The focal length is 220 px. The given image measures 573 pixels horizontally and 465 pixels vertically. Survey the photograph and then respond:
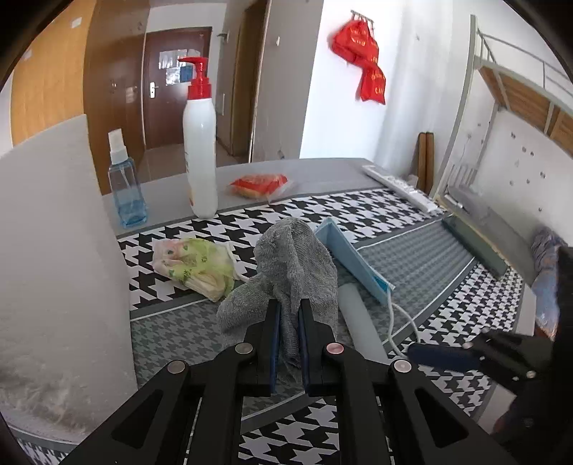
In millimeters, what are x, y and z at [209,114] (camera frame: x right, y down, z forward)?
(-84, -144, 192)

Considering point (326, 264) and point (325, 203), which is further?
point (325, 203)

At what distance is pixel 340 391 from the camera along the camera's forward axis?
62 millimetres

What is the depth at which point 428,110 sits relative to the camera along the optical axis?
1507 mm

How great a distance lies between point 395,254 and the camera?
0.836 ft

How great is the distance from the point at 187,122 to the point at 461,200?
1.633 metres

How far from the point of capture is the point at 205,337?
152 mm

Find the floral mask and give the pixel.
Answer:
[193,265]

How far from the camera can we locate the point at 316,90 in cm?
104.1

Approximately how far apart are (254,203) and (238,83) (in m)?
2.518

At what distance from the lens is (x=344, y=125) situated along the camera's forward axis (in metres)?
1.286

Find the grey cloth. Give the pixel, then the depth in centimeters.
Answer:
[294,265], 11.0 centimeters

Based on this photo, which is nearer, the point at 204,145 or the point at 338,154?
the point at 204,145

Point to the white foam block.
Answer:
[54, 250]

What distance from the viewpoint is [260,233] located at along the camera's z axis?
0.254 m

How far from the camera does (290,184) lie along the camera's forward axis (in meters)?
0.355

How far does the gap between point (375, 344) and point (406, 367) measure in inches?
3.95

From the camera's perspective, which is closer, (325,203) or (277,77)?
(325,203)

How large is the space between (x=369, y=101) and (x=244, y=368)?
1698 mm

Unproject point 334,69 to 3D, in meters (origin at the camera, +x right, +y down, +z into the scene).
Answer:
(0.278, -1.077, 0.976)

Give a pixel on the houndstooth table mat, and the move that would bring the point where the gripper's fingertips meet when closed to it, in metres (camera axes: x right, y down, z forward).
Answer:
(412, 258), offset (0.162, -0.023, 0.124)
